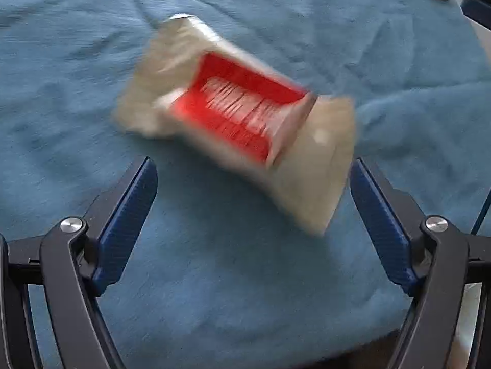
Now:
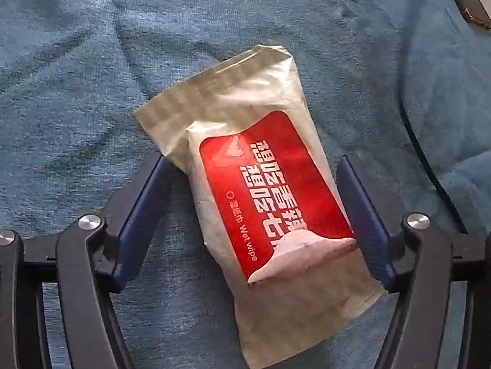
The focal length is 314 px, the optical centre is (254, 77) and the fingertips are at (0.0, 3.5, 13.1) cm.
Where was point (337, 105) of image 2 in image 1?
[283, 29]
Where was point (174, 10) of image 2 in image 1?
out of view
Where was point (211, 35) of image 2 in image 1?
out of view
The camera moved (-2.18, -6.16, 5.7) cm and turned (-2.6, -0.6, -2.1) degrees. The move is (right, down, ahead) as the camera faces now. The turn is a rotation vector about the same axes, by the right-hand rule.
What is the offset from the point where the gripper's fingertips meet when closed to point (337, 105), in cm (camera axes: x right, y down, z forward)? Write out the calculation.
Same point in image 1: (283, 29)
Lens distortion: small
Without the rotation = (283, 29) rotated by (2.6, 0.6, 2.1) degrees = (289, 15)
Shift in y = 15 − 105 = -90 px
Pixels from centre = 15 − 77 = -62 px
Depth = (focal length × move down − pixels from centre × move ahead) / shift = (314 × (-6.16) − (-62) × 5.7) / (-90) = (-1934.24 − (-353.4)) / (-90) = -1580.84 / (-90) = 17.6 cm
Right of the camera ≈ 4.8 cm
Down from the camera ≈ 1.6 cm
From the fingertips = (right, down, depth) − fingertips = (4.8, 1.6, 17.6) − (0.0, 3.5, 13.1) = (4.8, -1.9, 4.5) cm
Would the fingertips close on that exact spot? no
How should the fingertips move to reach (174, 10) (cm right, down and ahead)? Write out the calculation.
Same point in image 1: out of view, so can't triangulate
Depth by eye ≈ 16.8 cm
Right of the camera ≈ -4.4 cm
Down from the camera ≈ -3.7 cm
From the fingertips = (right, down, depth) − fingertips = (-4.4, -3.7, 16.8) − (0.0, 3.5, 13.1) = (-4.4, -7.2, 3.7) cm
Would the fingertips close on that exact spot? no
